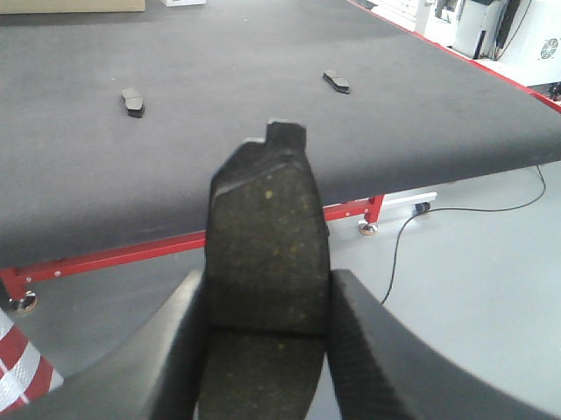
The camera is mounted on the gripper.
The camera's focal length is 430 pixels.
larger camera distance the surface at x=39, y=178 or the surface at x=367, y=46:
the surface at x=367, y=46
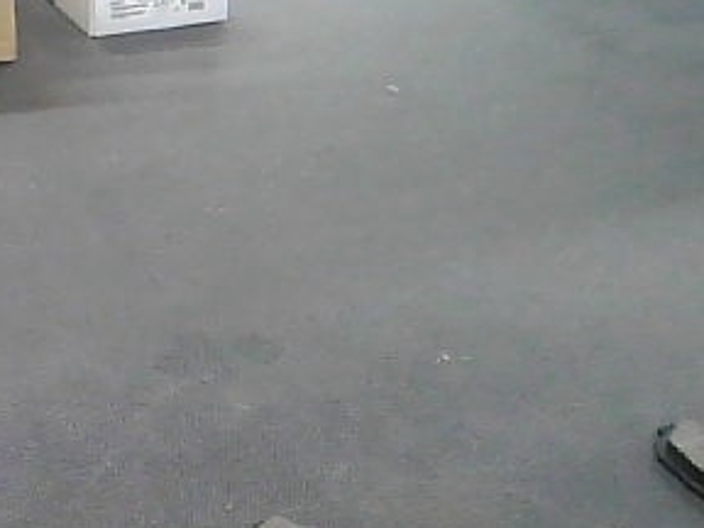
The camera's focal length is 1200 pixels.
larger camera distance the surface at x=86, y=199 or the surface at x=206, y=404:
the surface at x=86, y=199
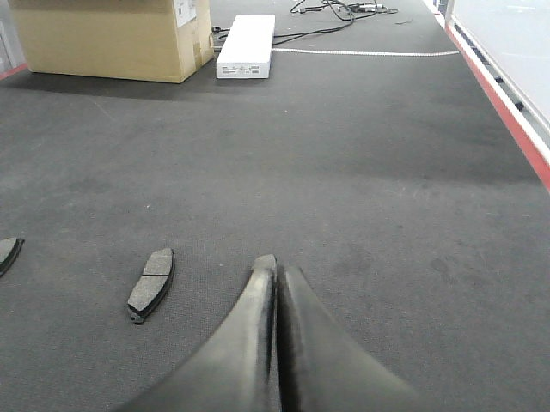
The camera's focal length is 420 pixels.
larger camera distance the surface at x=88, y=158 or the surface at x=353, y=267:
the surface at x=88, y=158
